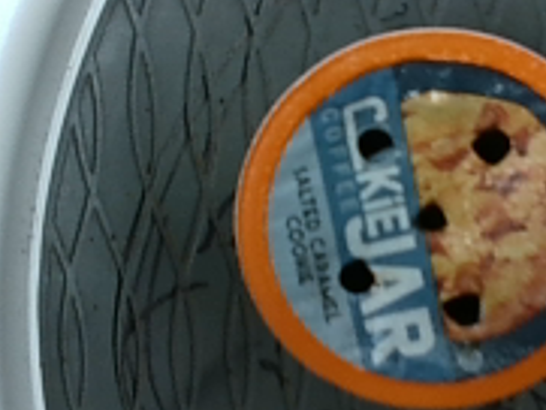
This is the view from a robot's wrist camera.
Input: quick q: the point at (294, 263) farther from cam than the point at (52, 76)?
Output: no
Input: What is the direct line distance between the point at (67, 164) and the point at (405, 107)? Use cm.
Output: ~7.4 centimetres
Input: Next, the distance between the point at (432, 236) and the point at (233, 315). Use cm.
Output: ~5.7 centimetres
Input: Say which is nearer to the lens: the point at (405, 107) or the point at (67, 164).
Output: the point at (405, 107)
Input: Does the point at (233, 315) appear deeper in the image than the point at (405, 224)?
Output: yes
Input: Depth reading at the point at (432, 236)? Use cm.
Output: ~12.2 centimetres
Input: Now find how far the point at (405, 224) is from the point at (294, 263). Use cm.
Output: ~1.6 centimetres
